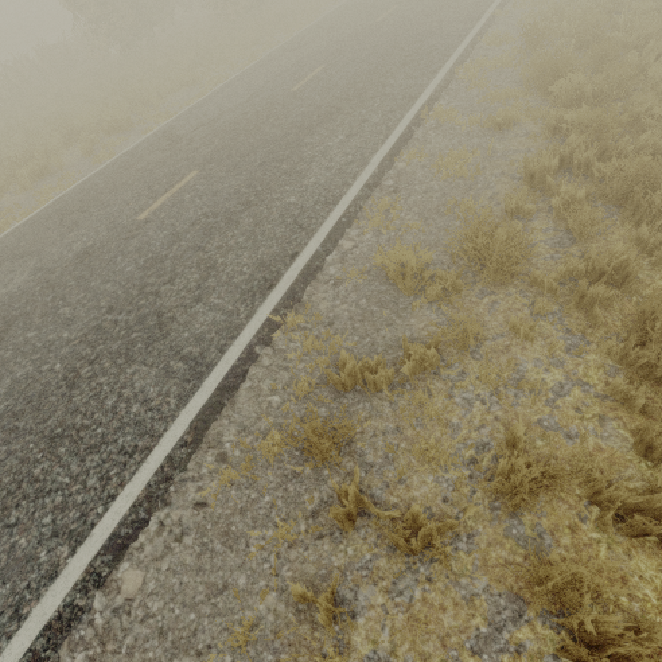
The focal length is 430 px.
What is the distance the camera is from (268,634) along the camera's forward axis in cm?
311

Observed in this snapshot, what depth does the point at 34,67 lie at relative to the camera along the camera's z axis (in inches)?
846

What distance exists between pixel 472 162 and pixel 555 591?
20.3ft

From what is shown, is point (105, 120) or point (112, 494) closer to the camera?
point (112, 494)

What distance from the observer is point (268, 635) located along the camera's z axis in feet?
10.2

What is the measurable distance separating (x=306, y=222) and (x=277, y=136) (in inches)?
140

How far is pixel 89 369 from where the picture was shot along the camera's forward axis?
511cm

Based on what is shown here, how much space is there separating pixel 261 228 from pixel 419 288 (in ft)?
9.26

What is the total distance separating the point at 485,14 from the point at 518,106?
668cm

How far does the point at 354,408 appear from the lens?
4.28 metres

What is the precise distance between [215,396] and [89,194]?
714 cm

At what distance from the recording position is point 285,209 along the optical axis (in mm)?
6886

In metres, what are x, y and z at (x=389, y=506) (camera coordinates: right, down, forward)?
(0.47, 1.43, 3.57)

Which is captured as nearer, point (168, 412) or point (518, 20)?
point (168, 412)

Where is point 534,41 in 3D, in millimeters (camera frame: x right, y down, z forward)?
(4509, -6451, 9665)

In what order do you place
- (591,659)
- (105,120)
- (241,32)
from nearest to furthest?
(591,659) < (105,120) < (241,32)

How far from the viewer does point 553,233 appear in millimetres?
5497

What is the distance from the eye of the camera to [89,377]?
5017 mm

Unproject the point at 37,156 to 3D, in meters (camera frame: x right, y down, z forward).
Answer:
(-8.42, -4.98, 11.85)

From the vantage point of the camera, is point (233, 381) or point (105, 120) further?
point (105, 120)

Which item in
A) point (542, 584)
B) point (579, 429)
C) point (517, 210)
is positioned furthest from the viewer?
point (517, 210)

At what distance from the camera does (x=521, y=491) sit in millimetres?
3262

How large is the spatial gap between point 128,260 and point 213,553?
485cm
